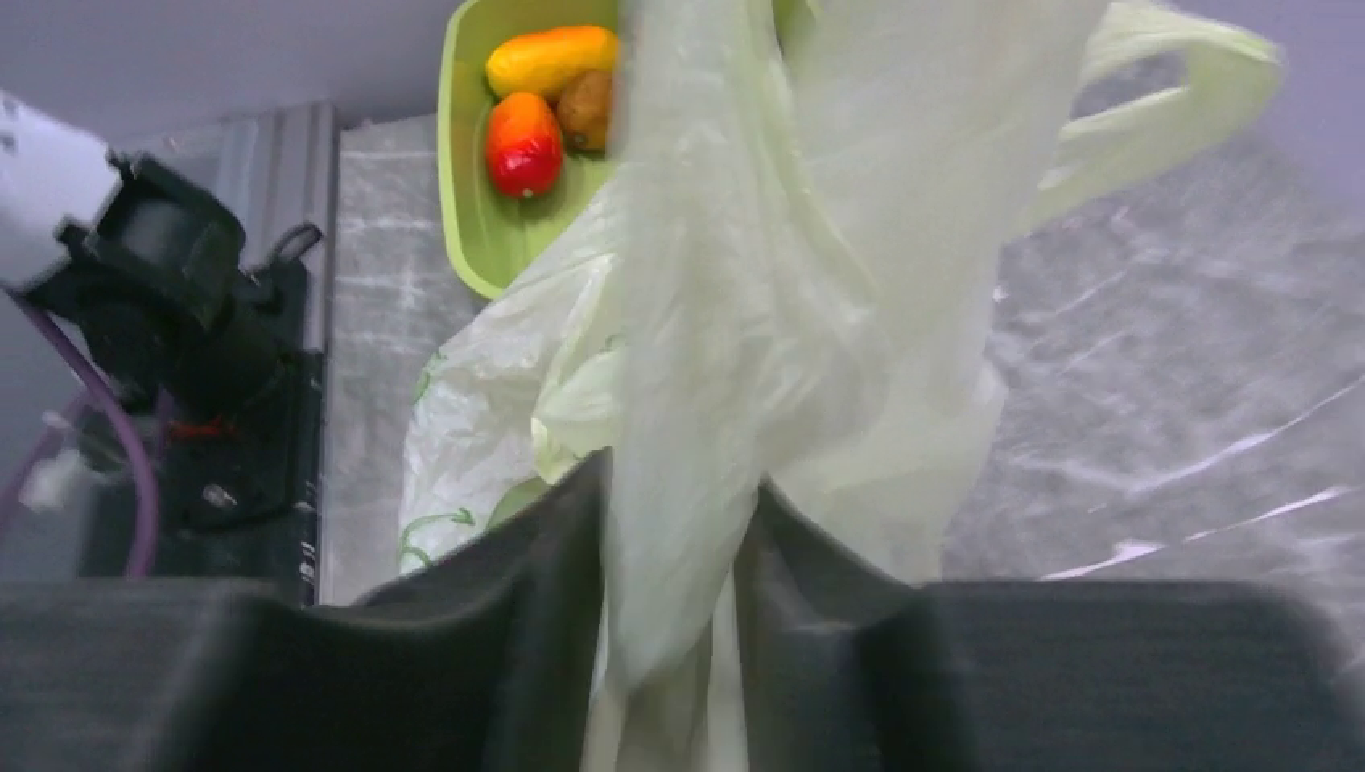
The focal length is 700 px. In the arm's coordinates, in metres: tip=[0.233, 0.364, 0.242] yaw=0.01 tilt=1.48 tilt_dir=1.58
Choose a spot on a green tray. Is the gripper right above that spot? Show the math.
Green tray: pixel (499, 229)
Going straight down, the gripper lands at: (702, 692)
Offset right in the picture ≈ -0.139 m
Offset up in the picture ≈ 0.298 m
Picture right, in the arm's axes = (cos(yaw), sin(yaw)) = (cos(0.01), sin(0.01)) = (1.000, 0.010)
Picture up, in the arm's axes = (-sin(yaw), cos(yaw)) = (-0.010, 1.000)
Move = offset right · picture right + offset up · picture up = -0.139 · (1.000, 0.010) + 0.298 · (-0.010, 1.000) = (-0.142, 0.297) m
New position = tip + move = (0.233, 0.364) + (-0.142, 0.297) = (0.091, 0.661) m
Length of the move = √((-0.142)² + 0.297²) = 0.329 m
Lined up (within 0.02 m)? 0.329 ≥ 0.02, so no
